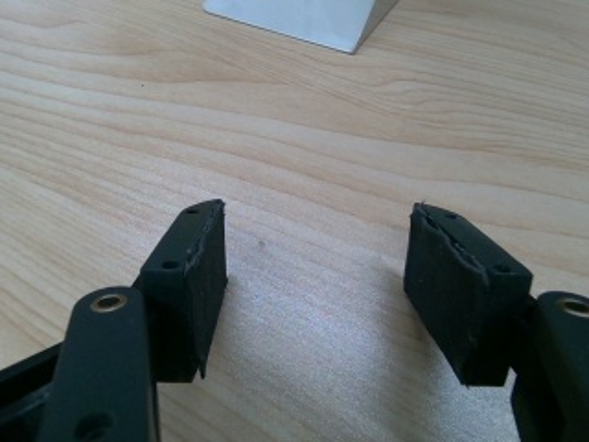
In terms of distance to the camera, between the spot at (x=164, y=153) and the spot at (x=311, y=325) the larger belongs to the spot at (x=164, y=153).
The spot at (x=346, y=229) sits 4.7 inches from the camera.
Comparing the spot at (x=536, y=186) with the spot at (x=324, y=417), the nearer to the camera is the spot at (x=324, y=417).
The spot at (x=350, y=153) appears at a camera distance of 5.4 inches.
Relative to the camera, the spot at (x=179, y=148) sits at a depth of 5.4 inches.
